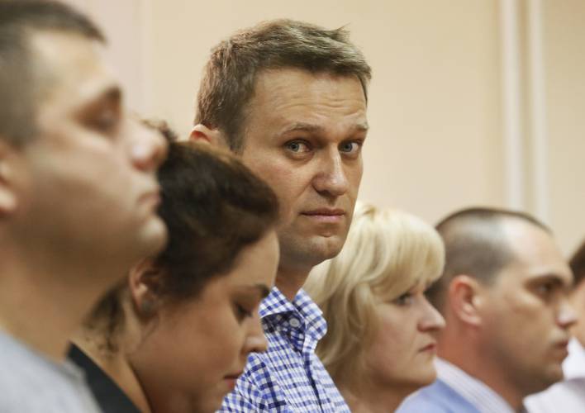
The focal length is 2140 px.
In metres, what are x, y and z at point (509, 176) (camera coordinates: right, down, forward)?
(0.95, -0.13, 9.35)

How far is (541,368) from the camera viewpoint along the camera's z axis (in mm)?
6211

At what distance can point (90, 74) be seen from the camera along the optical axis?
216 cm

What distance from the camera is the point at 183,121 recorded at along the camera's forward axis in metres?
7.46

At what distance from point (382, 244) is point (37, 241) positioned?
3.37m

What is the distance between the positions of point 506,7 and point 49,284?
7.46 m

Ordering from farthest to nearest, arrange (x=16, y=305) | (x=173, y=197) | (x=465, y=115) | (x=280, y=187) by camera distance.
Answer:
1. (x=465, y=115)
2. (x=280, y=187)
3. (x=173, y=197)
4. (x=16, y=305)

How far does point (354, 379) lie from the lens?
17.7ft

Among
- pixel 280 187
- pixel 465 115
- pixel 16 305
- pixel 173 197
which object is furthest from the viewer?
pixel 465 115

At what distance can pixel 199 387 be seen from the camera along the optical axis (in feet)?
10.0

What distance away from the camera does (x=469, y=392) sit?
19.6ft

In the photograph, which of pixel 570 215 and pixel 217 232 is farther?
pixel 570 215

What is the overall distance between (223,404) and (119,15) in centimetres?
378

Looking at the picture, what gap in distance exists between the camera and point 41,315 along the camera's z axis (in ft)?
6.99

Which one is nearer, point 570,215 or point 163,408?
point 163,408

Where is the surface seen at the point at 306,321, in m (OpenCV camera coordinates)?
(0.03, 0.23, 4.29)

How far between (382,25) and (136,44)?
1.75 metres

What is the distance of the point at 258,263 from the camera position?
3113mm

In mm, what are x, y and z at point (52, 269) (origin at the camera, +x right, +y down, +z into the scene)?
(-236, 62, 2105)

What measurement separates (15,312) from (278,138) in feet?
7.21

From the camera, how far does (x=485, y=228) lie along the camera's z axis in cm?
636

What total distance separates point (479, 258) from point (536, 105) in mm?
3332
